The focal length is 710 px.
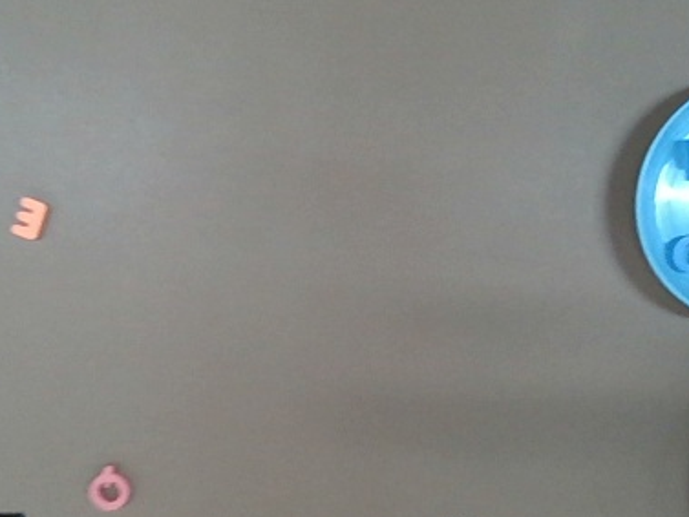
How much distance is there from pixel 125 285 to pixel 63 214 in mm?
77

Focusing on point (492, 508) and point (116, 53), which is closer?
point (116, 53)

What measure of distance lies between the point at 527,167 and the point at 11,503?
1.709ft

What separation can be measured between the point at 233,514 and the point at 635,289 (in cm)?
39.2

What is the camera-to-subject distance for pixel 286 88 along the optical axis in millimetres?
580

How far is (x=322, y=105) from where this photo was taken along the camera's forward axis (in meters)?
0.584

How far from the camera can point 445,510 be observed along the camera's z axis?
2.014 ft

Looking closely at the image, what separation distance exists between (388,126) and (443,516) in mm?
335

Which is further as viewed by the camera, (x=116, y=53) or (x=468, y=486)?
(x=468, y=486)

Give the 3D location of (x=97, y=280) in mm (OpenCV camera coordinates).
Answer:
(-205, 18, 572)

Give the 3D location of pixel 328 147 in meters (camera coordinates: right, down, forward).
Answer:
(-0.015, -0.091, 0.586)

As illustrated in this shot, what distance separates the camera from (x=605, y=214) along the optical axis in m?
0.614

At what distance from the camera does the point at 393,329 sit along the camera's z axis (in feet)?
1.969

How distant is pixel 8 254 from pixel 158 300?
0.129 m

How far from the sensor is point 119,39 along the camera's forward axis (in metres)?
0.563

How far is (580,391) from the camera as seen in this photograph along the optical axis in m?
0.620

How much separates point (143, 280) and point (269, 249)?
0.108m

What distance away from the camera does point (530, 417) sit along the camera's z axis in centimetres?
61.7

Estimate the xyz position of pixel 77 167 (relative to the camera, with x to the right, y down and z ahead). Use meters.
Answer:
(-0.219, -0.075, 0.565)

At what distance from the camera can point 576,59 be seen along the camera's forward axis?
603 millimetres

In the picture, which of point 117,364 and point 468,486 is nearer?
point 117,364
